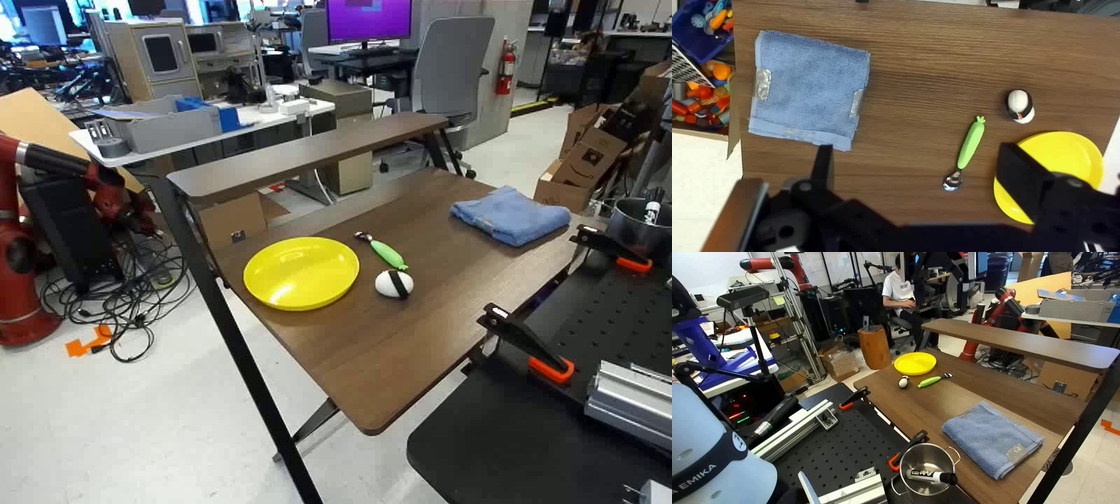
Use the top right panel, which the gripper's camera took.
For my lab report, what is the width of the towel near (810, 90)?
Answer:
6.7 in
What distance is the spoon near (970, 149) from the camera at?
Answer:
20.1 in
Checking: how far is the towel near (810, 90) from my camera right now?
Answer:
18.9 in
